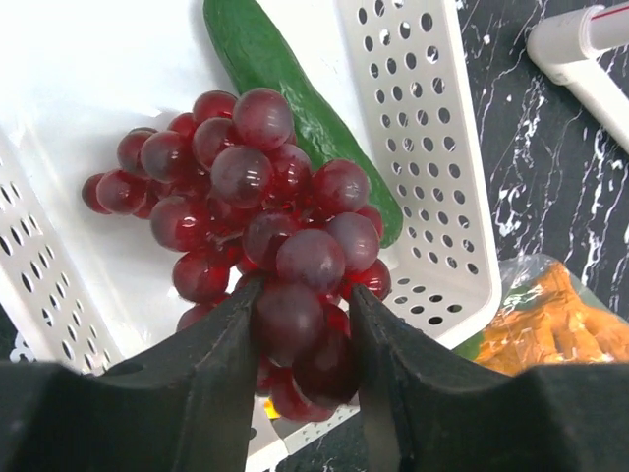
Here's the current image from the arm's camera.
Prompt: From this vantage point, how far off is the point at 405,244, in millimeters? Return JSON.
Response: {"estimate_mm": 286}

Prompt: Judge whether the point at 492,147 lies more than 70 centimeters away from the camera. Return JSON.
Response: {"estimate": false}

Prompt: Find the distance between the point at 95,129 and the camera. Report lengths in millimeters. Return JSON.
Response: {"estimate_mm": 206}

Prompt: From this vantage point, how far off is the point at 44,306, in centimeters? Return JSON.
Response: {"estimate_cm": 15.6}

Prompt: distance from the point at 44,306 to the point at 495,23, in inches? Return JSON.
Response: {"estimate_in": 13.1}

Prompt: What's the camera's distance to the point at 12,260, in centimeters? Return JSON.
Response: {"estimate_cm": 14.4}

